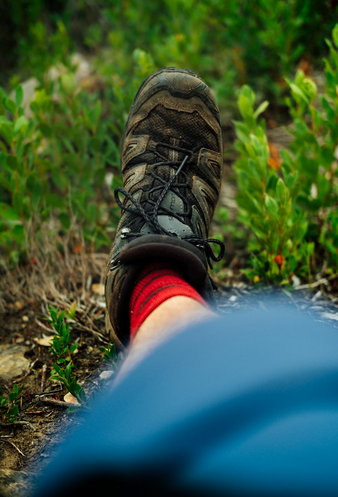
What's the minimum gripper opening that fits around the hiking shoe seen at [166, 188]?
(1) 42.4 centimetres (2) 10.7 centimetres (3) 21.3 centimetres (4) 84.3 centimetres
(2) 10.7 centimetres
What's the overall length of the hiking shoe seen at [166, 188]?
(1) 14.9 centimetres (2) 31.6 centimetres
(2) 31.6 centimetres
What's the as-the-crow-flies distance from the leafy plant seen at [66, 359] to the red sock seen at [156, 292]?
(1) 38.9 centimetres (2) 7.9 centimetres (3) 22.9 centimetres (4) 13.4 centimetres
(4) 13.4 centimetres
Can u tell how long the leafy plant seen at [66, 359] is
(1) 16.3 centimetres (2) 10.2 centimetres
(2) 10.2 centimetres
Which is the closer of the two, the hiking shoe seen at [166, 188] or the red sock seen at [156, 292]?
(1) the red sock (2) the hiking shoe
(1) the red sock
